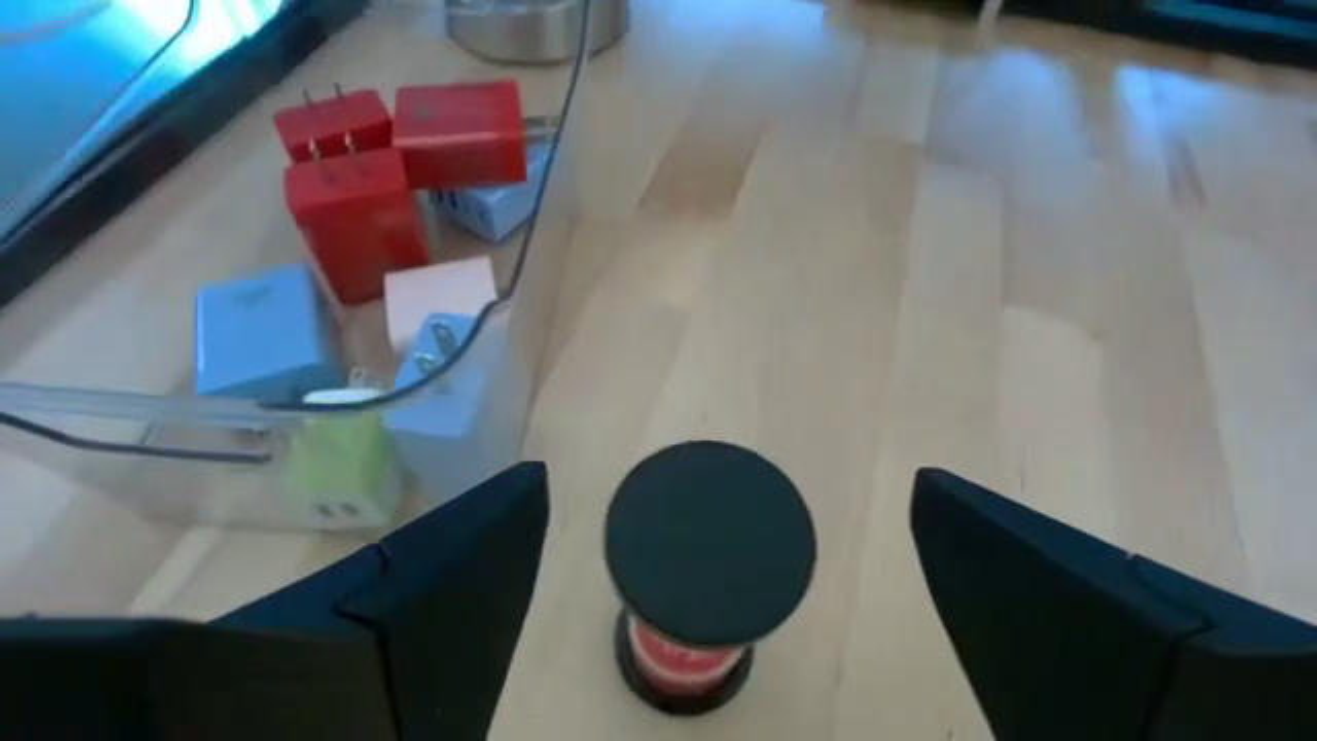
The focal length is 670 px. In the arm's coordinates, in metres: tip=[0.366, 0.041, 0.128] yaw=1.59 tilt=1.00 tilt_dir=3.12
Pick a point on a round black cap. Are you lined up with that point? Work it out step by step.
Round black cap: pixel (710, 525)
Going straight down, the gripper lands at: (702, 573)
Gap right in the image ~ 0.002 m
Gap up in the image ~ 0.011 m
Image right, in the arm's axes = (cos(yaw), sin(yaw)) = (cos(1.59), sin(1.59)) = (-0.019, 1.000)
Image up, in the arm's axes = (-sin(yaw), cos(yaw)) = (-1.000, -0.019)
Move = gap right * image right + gap up * image up = 0.002 * (-0.019, 1.000) + 0.011 * (-1.000, -0.019) = (-0.011, 0.002) m
New position = tip + move = (0.366, 0.041) + (-0.011, 0.002) = (0.355, 0.043) m
Length of the move = sqrt((-0.011)**2 + 0.002**2) = 0.011 m
Lined up (within 0.02 m)? 0.011 < 0.02, so yes
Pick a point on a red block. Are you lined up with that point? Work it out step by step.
Red block: pixel (354, 213)
Going straight down, the gripper lands at: (702, 573)
Gap right in the image ~ -0.129 m
Gap up in the image ~ 0.162 m
Image right, in the arm's axes = (cos(yaw), sin(yaw)) = (cos(1.59), sin(1.59)) = (-0.019, 1.000)
Image up, in the arm's axes = (-sin(yaw), cos(yaw)) = (-1.000, -0.019)
Move = gap right * image right + gap up * image up = -0.129 * (-0.019, 1.000) + 0.162 * (-1.000, -0.019) = (-0.160, -0.132) m
New position = tip + move = (0.366, 0.041) + (-0.160, -0.132) = (0.206, -0.091) m
Length of the move = sqrt((-0.160)**2 + (-0.132)**2) = 0.207 m
Lined up (within 0.02 m)? 0.207 >= 0.02, so no
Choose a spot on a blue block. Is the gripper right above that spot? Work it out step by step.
Blue block: pixel (268, 348)
Going straight down, the gripper lands at: (702, 573)
Gap right in the image ~ -0.152 m
Gap up in the image ~ 0.108 m
Image right, in the arm's axes = (cos(yaw), sin(yaw)) = (cos(1.59), sin(1.59)) = (-0.019, 1.000)
Image up, in the arm's axes = (-sin(yaw), cos(yaw)) = (-1.000, -0.019)
Move = gap right * image right + gap up * image up = -0.152 * (-0.019, 1.000) + 0.108 * (-1.000, -0.019) = (-0.105, -0.154) m
New position = tip + move = (0.366, 0.041) + (-0.105, -0.154) = (0.261, -0.113) m
Length of the move = sqrt((-0.105)**2 + (-0.154)**2) = 0.186 m
Lined up (within 0.02 m)? 0.186 >= 0.02, so no
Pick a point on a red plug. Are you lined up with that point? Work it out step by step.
Red plug: pixel (332, 126)
Going straight down, the gripper lands at: (702, 573)
Gap right in the image ~ -0.148 m
Gap up in the image ~ 0.205 m
Image right, in the arm's axes = (cos(yaw), sin(yaw)) = (cos(1.59), sin(1.59)) = (-0.019, 1.000)
Image up, in the arm's axes = (-sin(yaw), cos(yaw)) = (-1.000, -0.019)
Move = gap right * image right + gap up * image up = -0.148 * (-0.019, 1.000) + 0.205 * (-1.000, -0.019) = (-0.202, -0.152) m
New position = tip + move = (0.366, 0.041) + (-0.202, -0.152) = (0.164, -0.111) m
Length of the move = sqrt((-0.202)**2 + (-0.152)**2) = 0.253 m
Lined up (within 0.02 m)? 0.253 >= 0.02, so no
